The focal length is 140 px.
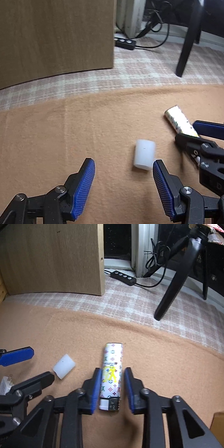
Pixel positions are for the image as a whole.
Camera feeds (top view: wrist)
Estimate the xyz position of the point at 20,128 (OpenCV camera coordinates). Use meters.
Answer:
(-0.122, 0.019, 0.163)

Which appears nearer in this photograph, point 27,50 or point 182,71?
point 27,50

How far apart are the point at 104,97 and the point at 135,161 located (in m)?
0.092

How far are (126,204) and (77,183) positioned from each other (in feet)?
0.229

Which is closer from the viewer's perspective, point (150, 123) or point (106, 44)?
point (150, 123)

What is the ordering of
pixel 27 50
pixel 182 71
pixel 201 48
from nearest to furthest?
pixel 27 50, pixel 182 71, pixel 201 48

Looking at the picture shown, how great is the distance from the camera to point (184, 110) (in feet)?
0.596

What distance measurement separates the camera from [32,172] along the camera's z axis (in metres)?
0.133

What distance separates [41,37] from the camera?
0.537 ft

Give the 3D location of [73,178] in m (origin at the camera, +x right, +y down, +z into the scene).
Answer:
(-0.027, 0.045, 0.088)

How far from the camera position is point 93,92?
0.198 metres

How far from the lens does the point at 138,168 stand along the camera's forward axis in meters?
0.140

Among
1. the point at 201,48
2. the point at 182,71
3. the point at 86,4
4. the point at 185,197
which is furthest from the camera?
the point at 201,48

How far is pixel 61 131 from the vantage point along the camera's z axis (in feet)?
0.531

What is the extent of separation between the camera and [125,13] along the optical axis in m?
0.244

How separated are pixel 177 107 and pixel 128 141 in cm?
7.7

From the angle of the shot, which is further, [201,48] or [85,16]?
[201,48]

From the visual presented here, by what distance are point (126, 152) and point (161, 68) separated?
0.162 metres

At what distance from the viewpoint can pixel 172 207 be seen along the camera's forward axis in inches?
2.38

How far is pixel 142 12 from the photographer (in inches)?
8.85

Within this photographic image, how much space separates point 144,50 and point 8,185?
311 mm

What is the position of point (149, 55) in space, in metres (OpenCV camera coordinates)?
(0.068, -0.107, 0.250)

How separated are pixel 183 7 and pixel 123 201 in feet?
1.387
